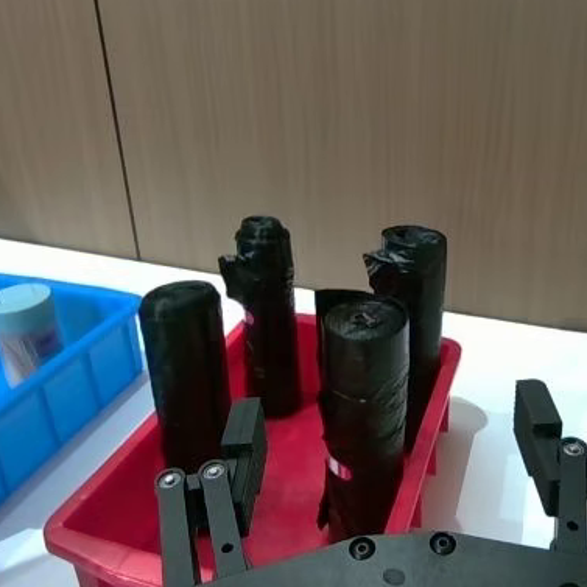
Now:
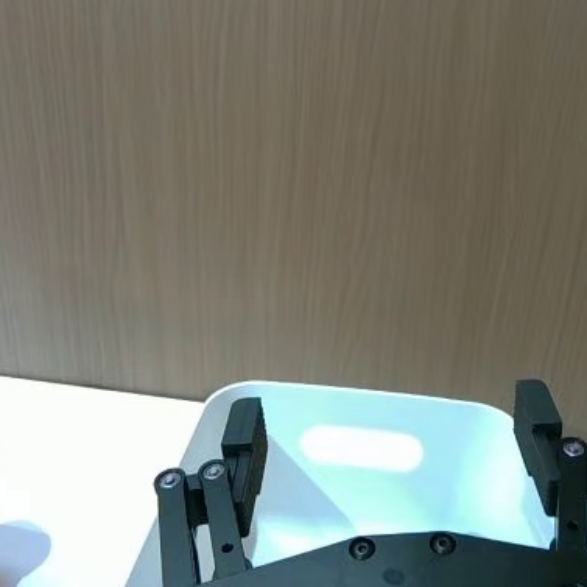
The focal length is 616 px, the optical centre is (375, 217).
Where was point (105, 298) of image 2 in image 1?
[484, 235]
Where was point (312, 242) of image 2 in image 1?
out of view
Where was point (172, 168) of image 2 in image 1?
[558, 121]
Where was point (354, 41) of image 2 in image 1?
out of view
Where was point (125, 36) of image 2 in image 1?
[532, 14]
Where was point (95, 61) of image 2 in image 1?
[504, 36]
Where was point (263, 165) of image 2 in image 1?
out of view
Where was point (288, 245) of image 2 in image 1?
out of view
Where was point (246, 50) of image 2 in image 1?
out of view
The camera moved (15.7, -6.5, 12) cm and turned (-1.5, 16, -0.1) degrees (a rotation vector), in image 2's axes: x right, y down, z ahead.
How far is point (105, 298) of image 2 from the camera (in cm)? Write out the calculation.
Same point in image 1: (484, 235)
Lens distortion: small
Without the rotation = (484, 235) rotated by (1.5, -16, 0.1) degrees = (311, 219)
Disparity in x = 311 - 105 = 206 px
Pixels from centre = 311 - 375 = -64 px
Depth = (focal length · move right - pixels from centre · move ahead) / disparity = (616 · 15.7 - (-64) · 12) / 206 = (9671.2 - (-768)) / 206 = 10439.2 / 206 = 50.7 cm
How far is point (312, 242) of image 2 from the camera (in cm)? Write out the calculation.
Same point in image 1: out of view, so can't triangulate
Depth ≈ 46.7 cm
